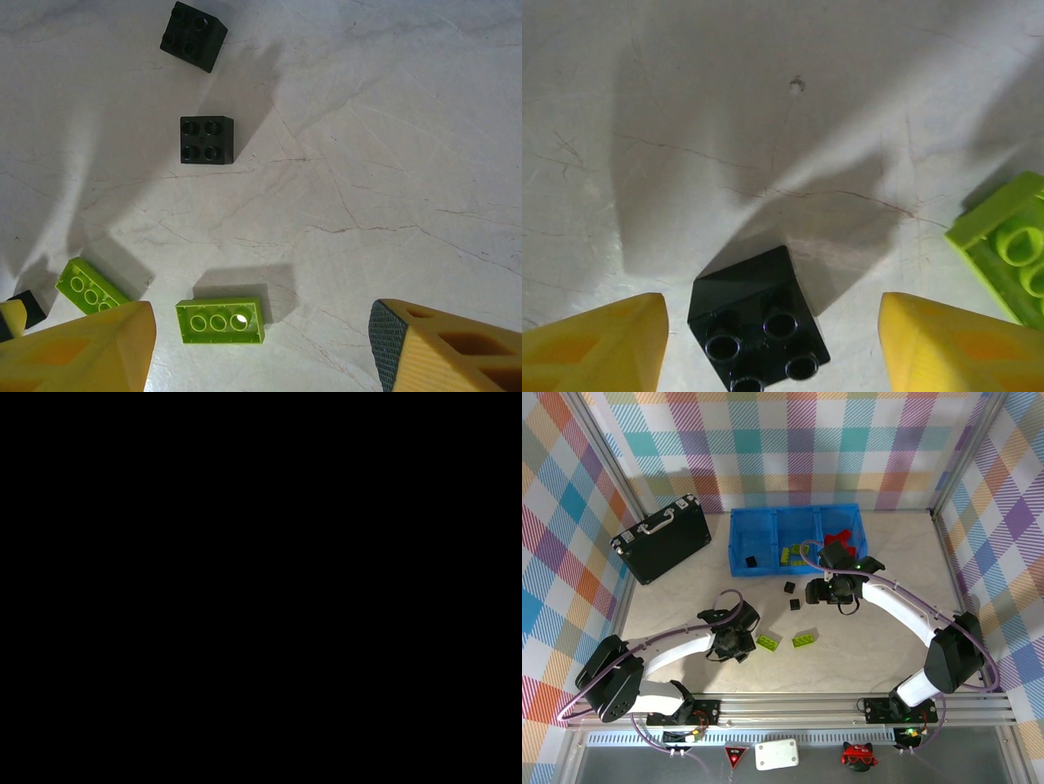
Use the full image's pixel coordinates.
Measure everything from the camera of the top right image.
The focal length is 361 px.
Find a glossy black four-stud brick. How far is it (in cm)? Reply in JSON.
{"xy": [756, 323], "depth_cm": 9.6}
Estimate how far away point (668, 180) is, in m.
0.101
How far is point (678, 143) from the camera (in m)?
0.098
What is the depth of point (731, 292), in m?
0.098
